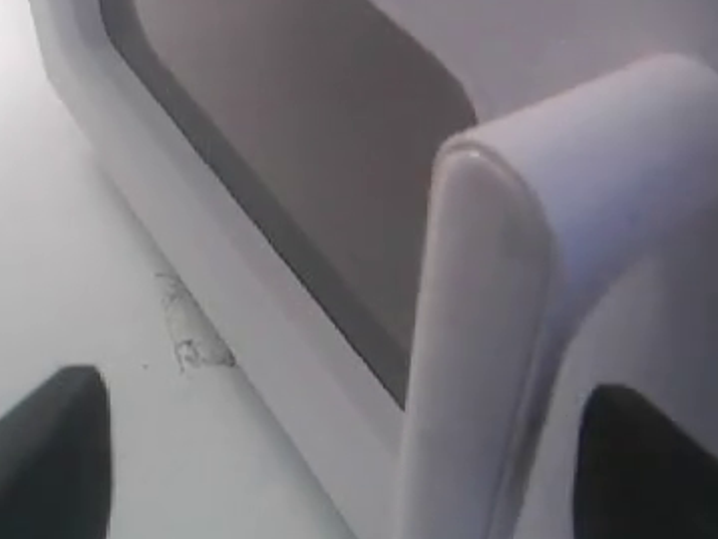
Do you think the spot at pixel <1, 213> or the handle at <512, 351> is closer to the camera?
handle at <512, 351>

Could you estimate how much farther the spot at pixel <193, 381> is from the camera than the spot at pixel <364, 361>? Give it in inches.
3.1

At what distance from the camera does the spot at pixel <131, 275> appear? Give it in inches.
15.4

